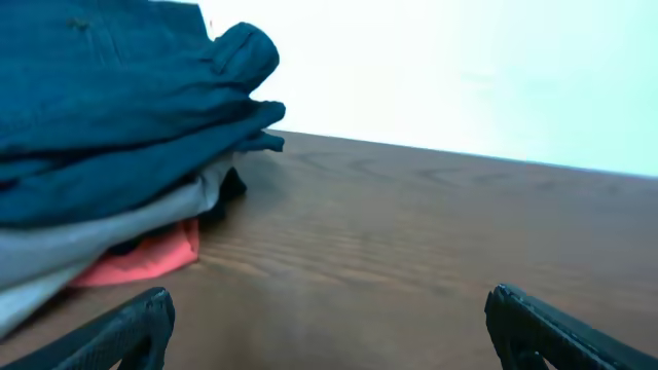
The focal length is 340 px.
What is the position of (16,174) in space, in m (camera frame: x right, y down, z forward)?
(-0.181, -0.007, 0.190)

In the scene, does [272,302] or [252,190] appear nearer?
[272,302]

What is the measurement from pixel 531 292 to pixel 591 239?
16.9cm

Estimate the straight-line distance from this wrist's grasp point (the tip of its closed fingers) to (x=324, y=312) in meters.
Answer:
0.207

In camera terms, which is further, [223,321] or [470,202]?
[470,202]

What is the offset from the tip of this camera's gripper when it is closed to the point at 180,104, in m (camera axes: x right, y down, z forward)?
(-0.101, -0.088, 0.128)

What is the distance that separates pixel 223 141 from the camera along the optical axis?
25.2 cm

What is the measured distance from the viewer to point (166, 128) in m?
0.226

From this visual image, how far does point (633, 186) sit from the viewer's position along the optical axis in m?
0.593

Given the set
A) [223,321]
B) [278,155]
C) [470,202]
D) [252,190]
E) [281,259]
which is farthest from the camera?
[278,155]

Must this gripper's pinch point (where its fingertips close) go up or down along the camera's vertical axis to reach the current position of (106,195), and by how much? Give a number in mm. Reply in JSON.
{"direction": "up", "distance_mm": 27}

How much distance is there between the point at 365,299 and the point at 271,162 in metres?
0.268

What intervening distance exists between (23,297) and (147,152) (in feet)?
0.420

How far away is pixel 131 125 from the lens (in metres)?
0.212

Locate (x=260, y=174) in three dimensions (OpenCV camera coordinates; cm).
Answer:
(-10.0, -1.6, 46.9)

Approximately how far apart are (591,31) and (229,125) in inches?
22.83

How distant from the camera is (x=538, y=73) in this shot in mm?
546

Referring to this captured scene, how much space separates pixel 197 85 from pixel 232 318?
183 mm

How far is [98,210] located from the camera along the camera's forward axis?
0.718 ft

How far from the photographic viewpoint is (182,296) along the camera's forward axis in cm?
28.3

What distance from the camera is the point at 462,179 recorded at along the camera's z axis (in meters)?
0.532

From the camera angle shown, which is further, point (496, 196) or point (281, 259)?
point (496, 196)

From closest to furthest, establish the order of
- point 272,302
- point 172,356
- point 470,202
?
point 172,356
point 272,302
point 470,202

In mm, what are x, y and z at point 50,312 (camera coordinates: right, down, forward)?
(-217, 98, 254)

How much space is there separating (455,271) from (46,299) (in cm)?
35.5

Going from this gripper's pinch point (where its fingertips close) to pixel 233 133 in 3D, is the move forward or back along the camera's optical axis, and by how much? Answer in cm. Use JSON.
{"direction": "forward", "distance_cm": 16.1}

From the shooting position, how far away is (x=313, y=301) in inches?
11.68
